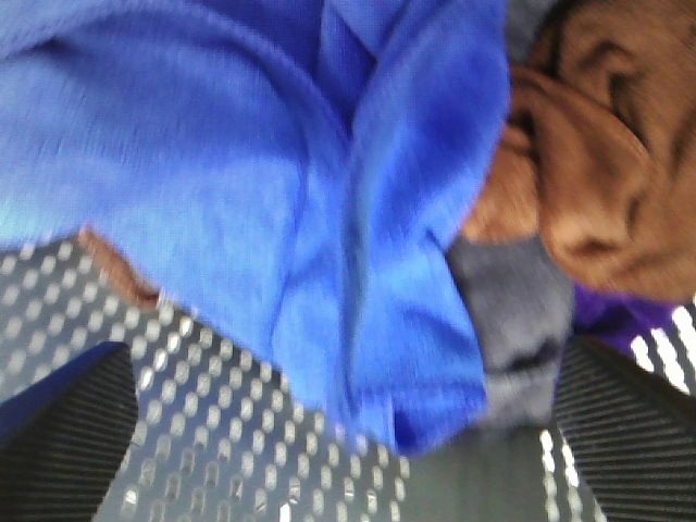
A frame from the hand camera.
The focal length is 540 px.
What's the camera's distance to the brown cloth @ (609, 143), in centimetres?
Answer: The brown cloth @ (609, 143) has a depth from the camera of 17.4 centimetres.
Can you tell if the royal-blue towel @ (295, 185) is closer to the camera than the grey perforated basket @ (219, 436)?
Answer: Yes
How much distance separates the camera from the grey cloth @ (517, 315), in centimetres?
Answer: From the viewpoint of this photo, the grey cloth @ (517, 315) is 19.5 centimetres away.
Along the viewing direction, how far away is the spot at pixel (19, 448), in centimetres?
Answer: The distance between the lens and the spot at pixel (19, 448) is 8.0 centimetres.
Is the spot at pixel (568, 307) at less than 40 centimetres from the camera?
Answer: Yes
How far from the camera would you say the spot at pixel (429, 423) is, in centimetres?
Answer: Relative to the camera, the spot at pixel (429, 423) sits at a depth of 20.3 centimetres.
